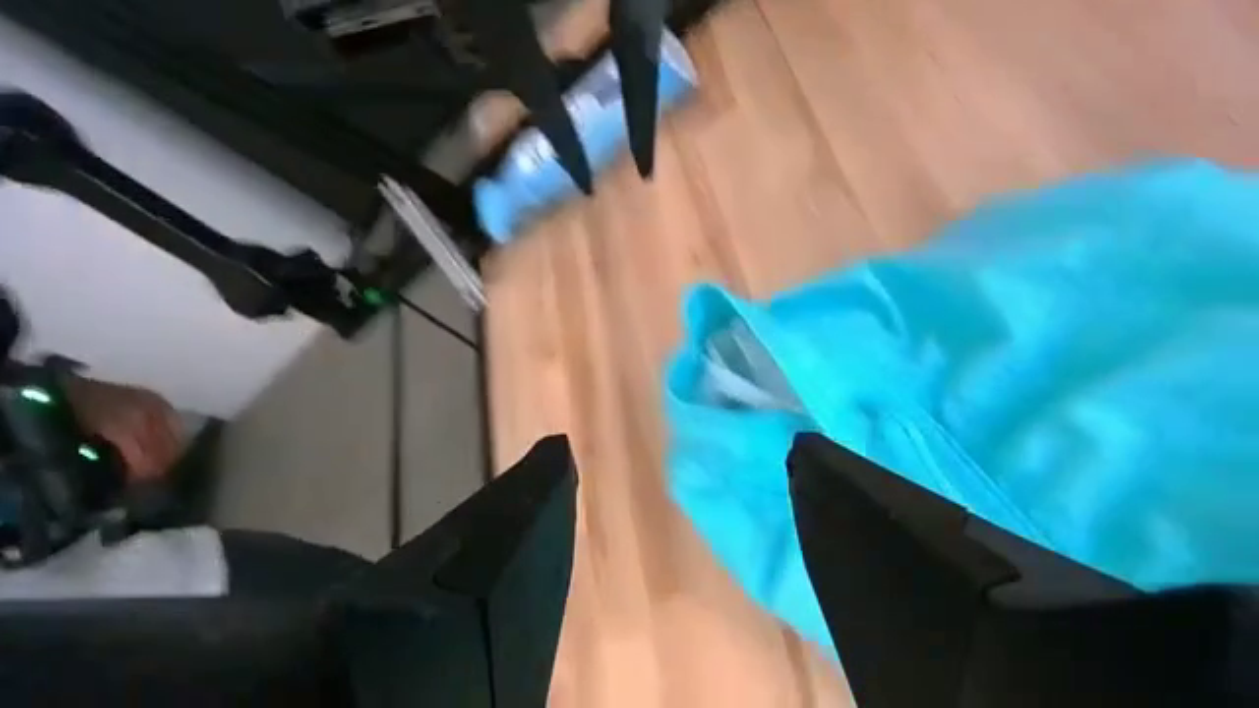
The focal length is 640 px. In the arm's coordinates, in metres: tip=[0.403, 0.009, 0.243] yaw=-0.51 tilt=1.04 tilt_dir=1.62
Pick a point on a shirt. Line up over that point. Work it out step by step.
Shirt: pixel (1065, 337)
Going straight down, the gripper lands at: (1032, 591)
Error right in the image ≈ 0.044 m
Error up in the image ≈ 0.092 m
Image right, in the arm's axes = (cos(yaw), sin(yaw)) = (cos(-0.51), sin(-0.51)) = (0.873, -0.488)
Image up, in the arm's axes = (-sin(yaw), cos(yaw)) = (0.488, 0.873)
Move = error right × image right + error up × image up = 0.044 × (0.873, -0.488) + 0.092 × (0.488, 0.873) = (0.083, 0.059) m
Goal = tip + move = (0.403, 0.009) + (0.083, 0.059) = (0.486, 0.068) m
Distance to move = √(0.083² + 0.059²) = 0.102 m
Lined up already (within 0.02 m)? 0.102 ≥ 0.02, so no
